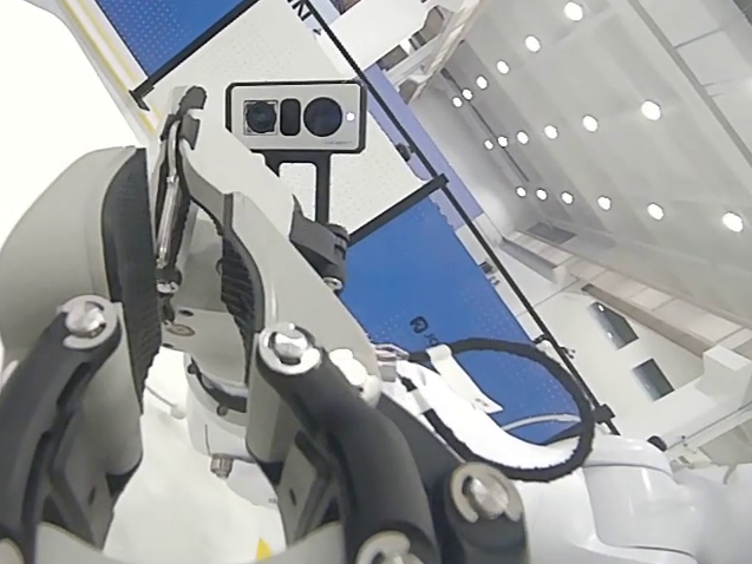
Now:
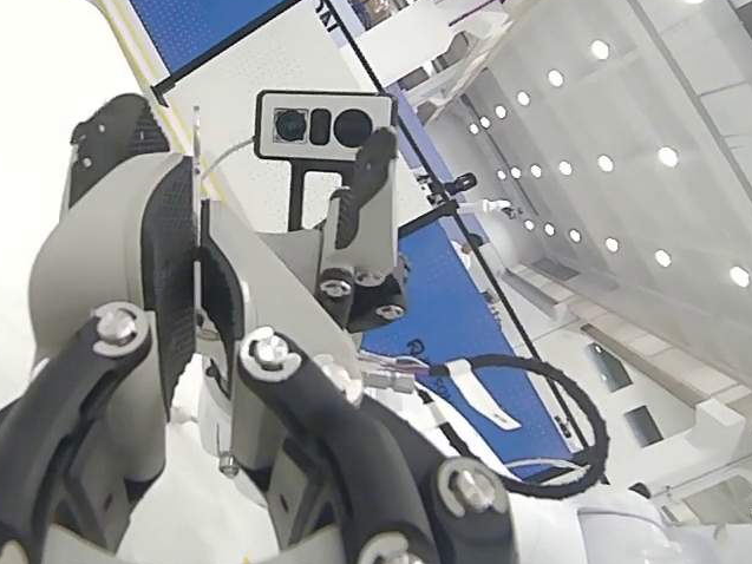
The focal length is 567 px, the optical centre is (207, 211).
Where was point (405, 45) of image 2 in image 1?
[380, 25]
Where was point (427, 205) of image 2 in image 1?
[417, 182]
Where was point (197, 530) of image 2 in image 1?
[202, 530]
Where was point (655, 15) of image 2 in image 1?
out of view
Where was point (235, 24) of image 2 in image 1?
[207, 20]
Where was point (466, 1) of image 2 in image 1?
out of view
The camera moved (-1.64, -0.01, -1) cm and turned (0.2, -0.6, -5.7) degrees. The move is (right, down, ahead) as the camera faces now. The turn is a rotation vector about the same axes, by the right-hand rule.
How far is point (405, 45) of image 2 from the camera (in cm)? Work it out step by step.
Match in image 1: (380, 25)
Lens distortion: small
With the camera's turn undone = (380, 25) rotated by (-0.2, 0.6, 5.7) degrees = (404, 45)
Shift in x = 404 − 405 = -1 px, too small to triangulate
Estimated depth ≈ 515.6 cm
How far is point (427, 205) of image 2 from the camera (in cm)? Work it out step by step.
Match in image 1: (417, 182)
Lens distortion: small
With the camera's turn undone = (417, 182) rotated by (-0.2, 0.6, 5.7) degrees = (426, 205)
Shift in x = 426 − 427 = -1 px, too small to triangulate
Estimated depth ≈ 310.3 cm
